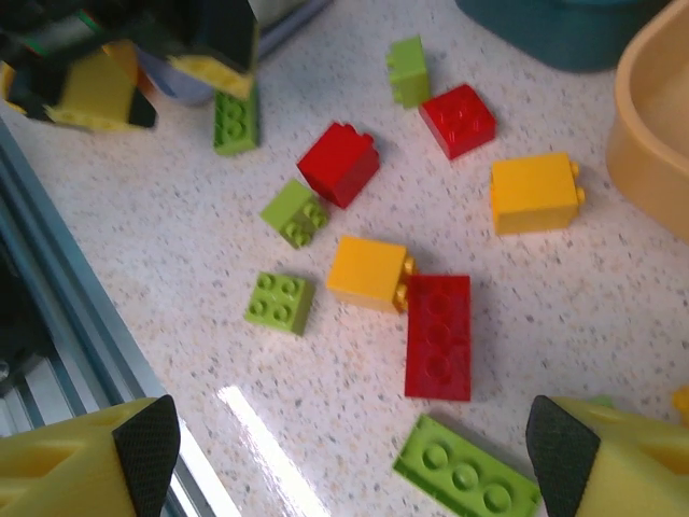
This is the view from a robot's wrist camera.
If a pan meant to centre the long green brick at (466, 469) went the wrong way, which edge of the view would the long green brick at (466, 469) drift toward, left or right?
Right
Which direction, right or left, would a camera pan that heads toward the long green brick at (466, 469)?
Right
